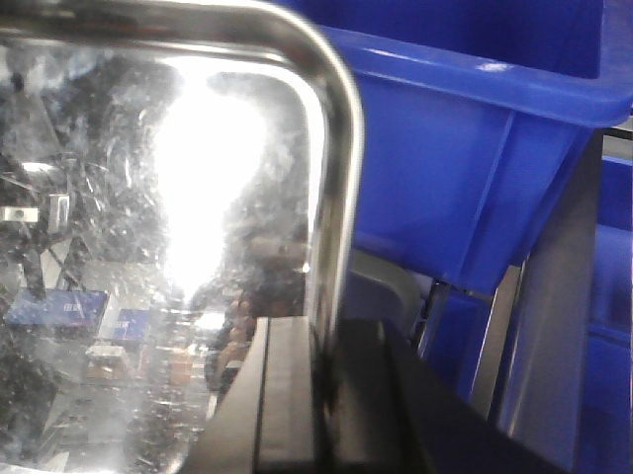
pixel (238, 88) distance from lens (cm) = 14.0
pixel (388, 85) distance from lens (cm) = 25.1
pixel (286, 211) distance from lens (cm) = 14.4
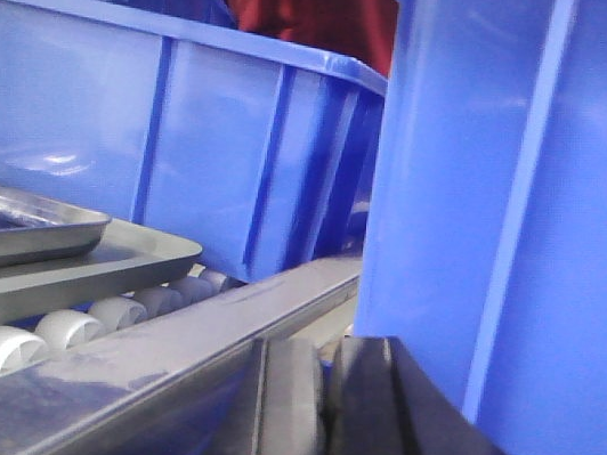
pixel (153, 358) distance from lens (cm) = 25.3
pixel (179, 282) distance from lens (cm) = 44.6
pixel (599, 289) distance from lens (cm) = 16.3
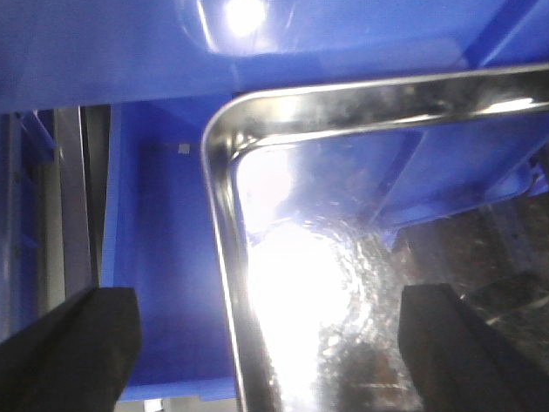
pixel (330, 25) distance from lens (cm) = 17.5
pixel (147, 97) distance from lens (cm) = 19.8
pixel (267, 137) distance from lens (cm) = 22.2
